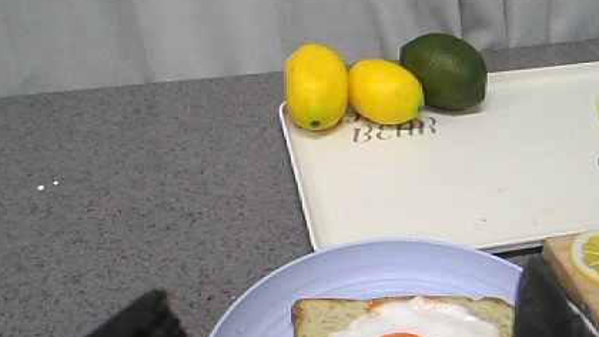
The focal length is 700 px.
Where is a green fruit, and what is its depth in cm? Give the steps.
Pixel: (448, 66)
Edge pixels: (426, 35), (470, 106)
Size in pixels = √((470 - 426)² + (106 - 35)²) = 84 px
Actual size ≈ 7.9 cm
Distance = focal length · actual size / size in pixels = 700 · 7.9 / 84 = 65.8 cm
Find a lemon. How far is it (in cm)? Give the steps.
Pixel: (384, 92)
Edge pixels: (348, 91), (422, 91)
Size in pixels = 422 - 348 = 74 px
Actual size ≈ 6.7 cm
Distance = focal length · actual size / size in pixels = 700 · 6.7 / 74 = 63.4 cm
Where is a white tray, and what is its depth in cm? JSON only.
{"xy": [511, 173], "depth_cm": 58.4}
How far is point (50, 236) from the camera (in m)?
0.524
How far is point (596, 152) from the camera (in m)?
0.609
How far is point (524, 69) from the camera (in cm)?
76.4
